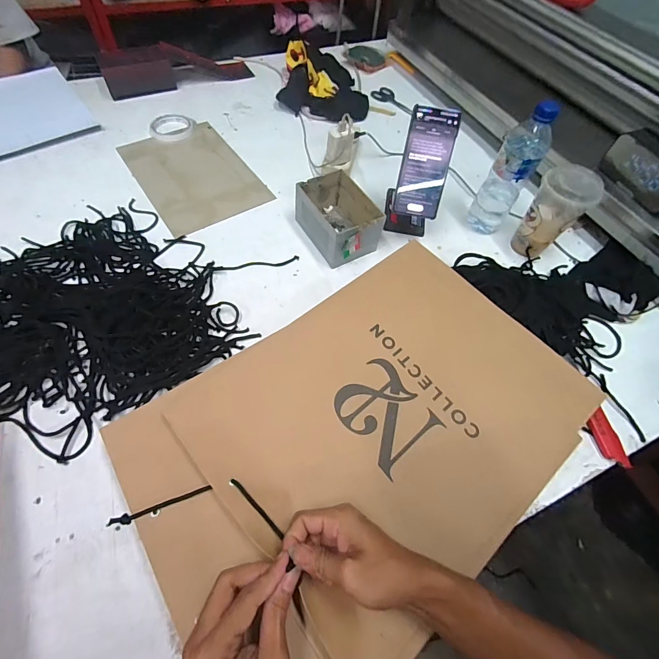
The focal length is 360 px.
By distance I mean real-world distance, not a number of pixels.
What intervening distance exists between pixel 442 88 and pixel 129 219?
807 mm

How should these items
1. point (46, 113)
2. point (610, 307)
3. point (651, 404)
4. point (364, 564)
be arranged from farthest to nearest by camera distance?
point (46, 113) > point (610, 307) > point (651, 404) > point (364, 564)

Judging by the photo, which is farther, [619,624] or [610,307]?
[619,624]

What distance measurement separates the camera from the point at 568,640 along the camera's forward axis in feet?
1.064

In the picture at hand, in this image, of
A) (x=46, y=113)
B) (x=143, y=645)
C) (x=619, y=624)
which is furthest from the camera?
(x=619, y=624)

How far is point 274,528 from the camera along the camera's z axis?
370 mm

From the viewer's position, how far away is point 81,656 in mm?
351

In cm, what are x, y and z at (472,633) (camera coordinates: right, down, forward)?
(12.2, 26.0, 32.2)

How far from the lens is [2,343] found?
0.475 metres

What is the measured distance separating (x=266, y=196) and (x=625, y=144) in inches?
25.00

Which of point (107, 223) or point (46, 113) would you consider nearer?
point (107, 223)

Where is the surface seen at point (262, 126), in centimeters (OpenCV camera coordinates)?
(-15.8, -47.8, 81.4)

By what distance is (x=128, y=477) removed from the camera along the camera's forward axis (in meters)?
0.381

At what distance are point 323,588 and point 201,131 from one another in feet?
2.817

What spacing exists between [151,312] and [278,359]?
199 millimetres

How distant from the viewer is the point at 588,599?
3.294 ft

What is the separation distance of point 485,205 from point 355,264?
265 mm

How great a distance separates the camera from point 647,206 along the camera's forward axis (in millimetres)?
606

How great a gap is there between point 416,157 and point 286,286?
0.973ft

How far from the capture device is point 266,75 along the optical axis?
91.7cm

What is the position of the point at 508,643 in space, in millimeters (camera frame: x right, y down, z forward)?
(150, 263, 317)

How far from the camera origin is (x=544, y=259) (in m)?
0.655
